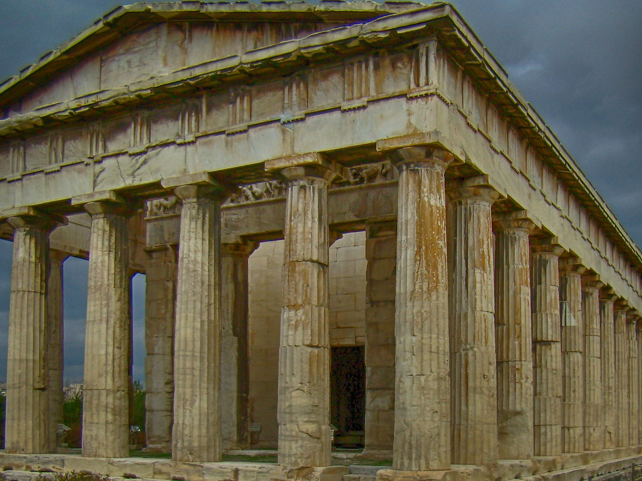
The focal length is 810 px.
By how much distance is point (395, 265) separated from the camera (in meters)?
19.2

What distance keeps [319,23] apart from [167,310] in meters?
10.4

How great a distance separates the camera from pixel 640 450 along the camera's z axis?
33650 mm

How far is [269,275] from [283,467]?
36.0 feet

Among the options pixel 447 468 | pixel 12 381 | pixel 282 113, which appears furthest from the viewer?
pixel 12 381

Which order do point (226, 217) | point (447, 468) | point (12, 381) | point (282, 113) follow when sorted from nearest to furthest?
point (447, 468), point (282, 113), point (12, 381), point (226, 217)

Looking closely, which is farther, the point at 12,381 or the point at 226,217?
the point at 226,217

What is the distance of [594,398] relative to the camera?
25.8 m

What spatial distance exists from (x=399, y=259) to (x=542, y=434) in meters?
8.70

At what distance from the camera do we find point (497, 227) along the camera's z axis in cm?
1912

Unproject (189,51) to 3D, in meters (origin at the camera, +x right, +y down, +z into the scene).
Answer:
(-2.93, -4.22, 18.44)

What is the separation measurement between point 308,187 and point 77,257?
12.1 metres

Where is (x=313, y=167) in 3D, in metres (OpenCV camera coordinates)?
(-0.14, -1.42, 15.82)

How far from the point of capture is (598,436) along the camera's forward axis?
25.9m

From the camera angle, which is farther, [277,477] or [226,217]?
[226,217]

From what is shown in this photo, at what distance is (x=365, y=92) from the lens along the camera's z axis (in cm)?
1539

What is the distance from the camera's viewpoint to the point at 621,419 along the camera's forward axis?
30567 mm

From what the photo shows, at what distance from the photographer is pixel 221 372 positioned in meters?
22.9

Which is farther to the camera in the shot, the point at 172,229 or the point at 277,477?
the point at 172,229

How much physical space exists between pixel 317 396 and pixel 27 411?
864cm

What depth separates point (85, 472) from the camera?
16863 mm

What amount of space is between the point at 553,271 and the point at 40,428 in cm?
1381

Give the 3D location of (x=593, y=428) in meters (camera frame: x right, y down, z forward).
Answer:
(8.72, 6.04, 25.46)
